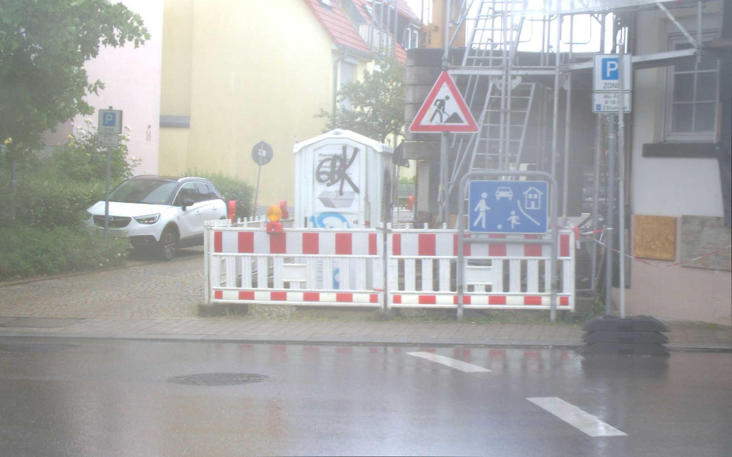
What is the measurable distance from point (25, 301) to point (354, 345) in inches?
235

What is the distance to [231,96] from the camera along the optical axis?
1636 inches

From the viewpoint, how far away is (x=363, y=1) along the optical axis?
48269mm

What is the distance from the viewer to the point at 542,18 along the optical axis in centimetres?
1545

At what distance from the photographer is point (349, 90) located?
41.6m

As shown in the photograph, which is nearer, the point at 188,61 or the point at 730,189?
the point at 730,189

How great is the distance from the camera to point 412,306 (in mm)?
15050

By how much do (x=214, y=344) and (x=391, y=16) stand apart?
33.1m

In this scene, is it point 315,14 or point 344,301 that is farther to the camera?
point 315,14

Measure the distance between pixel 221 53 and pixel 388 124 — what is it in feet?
20.1

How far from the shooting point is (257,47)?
41249 mm

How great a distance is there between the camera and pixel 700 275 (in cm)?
1478

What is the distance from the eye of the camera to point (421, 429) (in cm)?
854

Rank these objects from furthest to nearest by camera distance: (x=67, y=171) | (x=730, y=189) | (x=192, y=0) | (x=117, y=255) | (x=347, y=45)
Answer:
(x=192, y=0) → (x=347, y=45) → (x=67, y=171) → (x=117, y=255) → (x=730, y=189)

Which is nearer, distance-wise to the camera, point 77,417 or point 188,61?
point 77,417

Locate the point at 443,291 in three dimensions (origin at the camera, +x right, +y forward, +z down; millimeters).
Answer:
(1103, 18107, 935)

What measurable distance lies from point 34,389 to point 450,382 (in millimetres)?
3289

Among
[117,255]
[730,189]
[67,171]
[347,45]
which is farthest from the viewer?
[347,45]

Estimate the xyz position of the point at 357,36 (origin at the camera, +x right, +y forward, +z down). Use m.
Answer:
(-0.19, 42.47, -6.05)

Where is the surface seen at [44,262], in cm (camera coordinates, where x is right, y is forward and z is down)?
(-503, 2058, 61)

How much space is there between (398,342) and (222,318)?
296cm

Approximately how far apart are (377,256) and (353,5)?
112 feet

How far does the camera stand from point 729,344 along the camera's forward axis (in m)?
13.1
